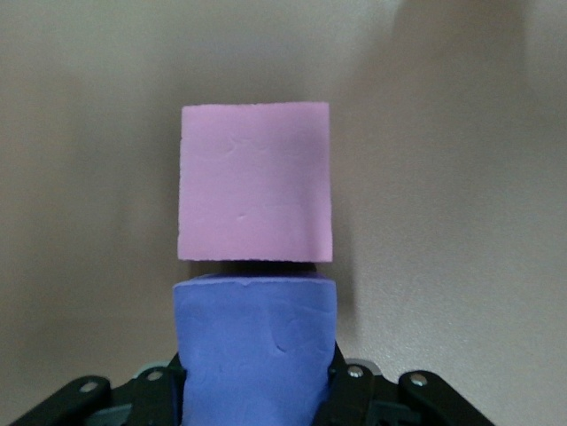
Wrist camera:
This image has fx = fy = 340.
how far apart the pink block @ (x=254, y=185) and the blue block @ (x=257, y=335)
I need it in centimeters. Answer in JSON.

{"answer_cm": 5.2}

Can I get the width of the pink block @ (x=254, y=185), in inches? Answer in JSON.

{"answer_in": 2.2}

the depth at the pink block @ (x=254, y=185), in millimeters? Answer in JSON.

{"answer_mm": 126}

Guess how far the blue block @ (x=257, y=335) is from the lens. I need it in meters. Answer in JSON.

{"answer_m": 0.113}

